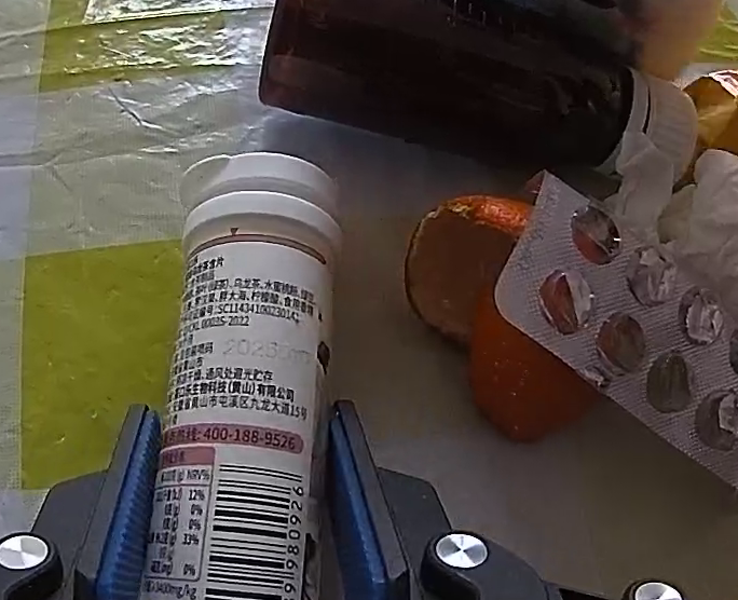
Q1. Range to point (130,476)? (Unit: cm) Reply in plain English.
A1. I'd estimate 9.5 centimetres.

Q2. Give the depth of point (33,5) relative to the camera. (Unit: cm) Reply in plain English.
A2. 18.4 centimetres, roughly.

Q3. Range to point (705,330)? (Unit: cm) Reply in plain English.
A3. Close to 12.7 centimetres.

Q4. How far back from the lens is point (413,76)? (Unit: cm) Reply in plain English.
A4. Its depth is about 14.3 centimetres.

